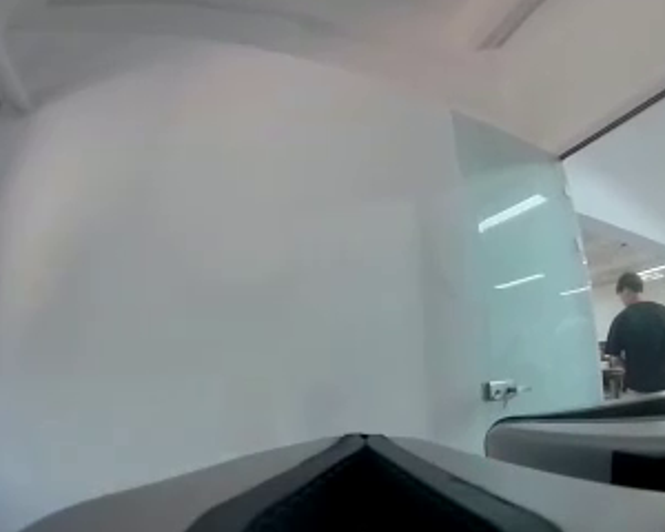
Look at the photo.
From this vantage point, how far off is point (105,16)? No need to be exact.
approx. 140 cm
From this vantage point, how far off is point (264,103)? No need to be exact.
approx. 138 cm
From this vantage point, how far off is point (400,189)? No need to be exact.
approx. 145 cm
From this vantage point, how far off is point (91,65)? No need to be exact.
approx. 120 cm
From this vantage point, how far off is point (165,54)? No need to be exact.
approx. 131 cm
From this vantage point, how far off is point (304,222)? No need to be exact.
approx. 128 cm
